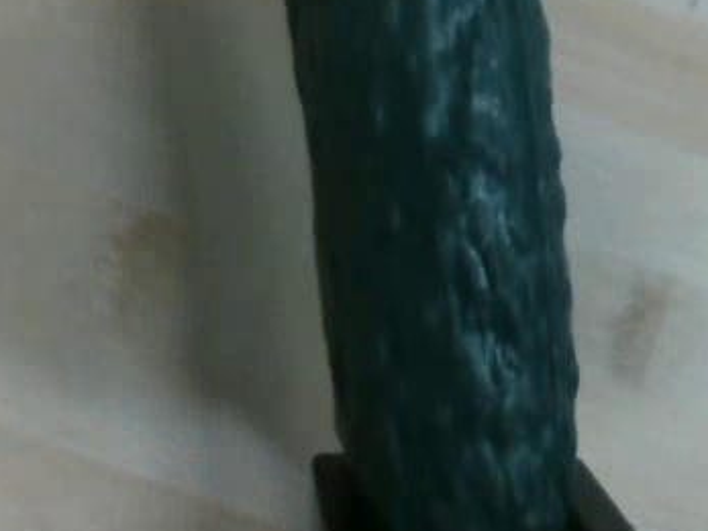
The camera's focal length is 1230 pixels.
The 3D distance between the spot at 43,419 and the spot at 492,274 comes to 11 cm.
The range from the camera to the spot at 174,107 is 23 cm.
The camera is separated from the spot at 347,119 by 14 cm.
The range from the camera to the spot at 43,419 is 22 cm.
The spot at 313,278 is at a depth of 23 cm.
